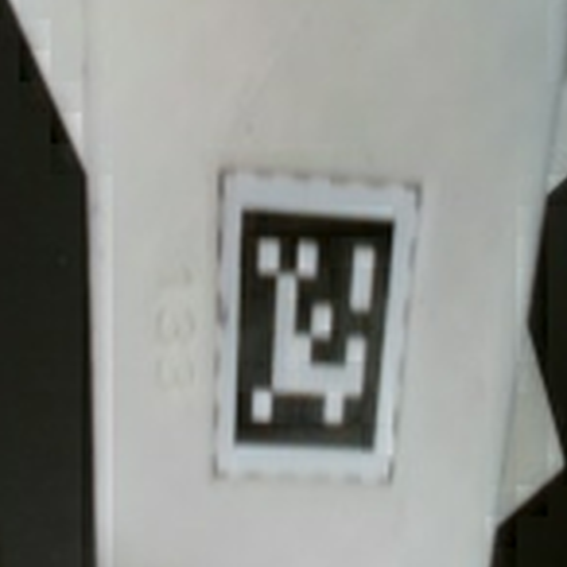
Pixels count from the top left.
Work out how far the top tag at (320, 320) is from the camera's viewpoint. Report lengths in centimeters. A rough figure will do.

8 centimeters.

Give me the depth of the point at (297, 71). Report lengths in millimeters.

73 millimeters.

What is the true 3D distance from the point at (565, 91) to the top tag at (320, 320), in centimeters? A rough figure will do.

17 centimeters.

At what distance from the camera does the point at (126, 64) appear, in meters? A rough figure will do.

0.07 meters.

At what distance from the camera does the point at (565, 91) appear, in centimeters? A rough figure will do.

22 centimeters.

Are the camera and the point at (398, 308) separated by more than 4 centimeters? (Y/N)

Y.

